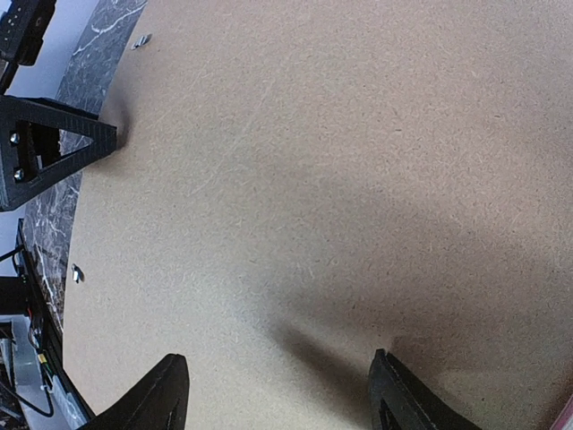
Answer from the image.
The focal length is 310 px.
| the spot at x=273, y=366 z distance from camera | 12.0 cm |
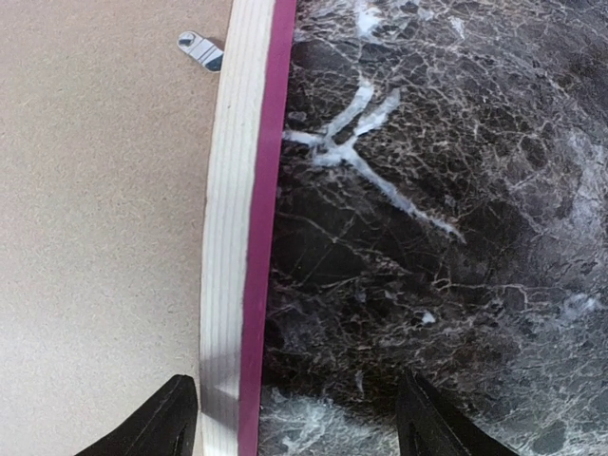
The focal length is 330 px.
| the spot at x=139, y=317 z distance from camera | 11.2 cm |
